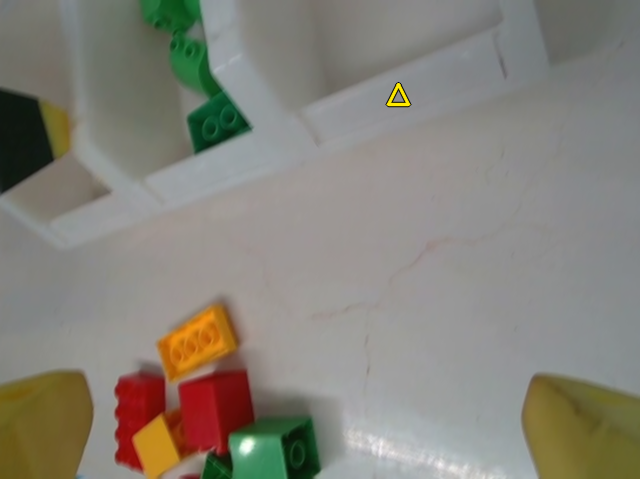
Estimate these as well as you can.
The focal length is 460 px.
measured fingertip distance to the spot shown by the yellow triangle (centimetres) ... 15.0
